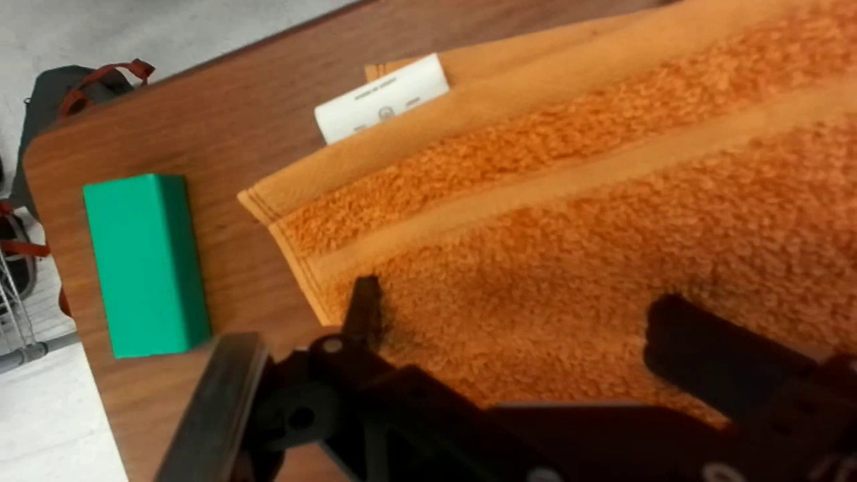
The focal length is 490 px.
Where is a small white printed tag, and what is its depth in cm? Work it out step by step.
Location: (381, 98)
Edges: (319, 128), (443, 71)
Apparent size = √((443 − 319)² + (128 − 71)²) = 136 px
Real size ≈ 4.4 cm
Distance = focal length × real size / apparent size = 490 × 4.4 / 136 = 15.9 cm
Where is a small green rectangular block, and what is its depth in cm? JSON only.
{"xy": [143, 264], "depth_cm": 16.8}
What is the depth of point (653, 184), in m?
0.144
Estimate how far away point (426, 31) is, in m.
0.158
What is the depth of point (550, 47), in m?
0.147
